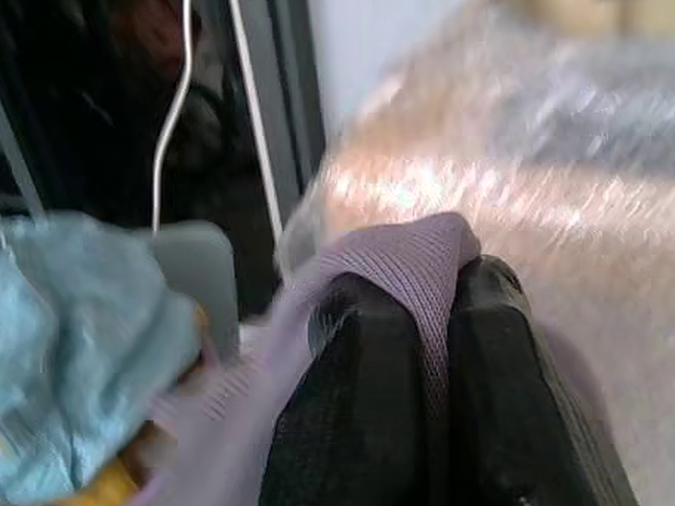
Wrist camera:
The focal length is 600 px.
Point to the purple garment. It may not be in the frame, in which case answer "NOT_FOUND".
(384, 271)

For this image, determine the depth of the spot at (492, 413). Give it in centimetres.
6.1cm

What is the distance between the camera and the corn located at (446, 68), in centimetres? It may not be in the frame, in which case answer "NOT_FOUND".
NOT_FOUND

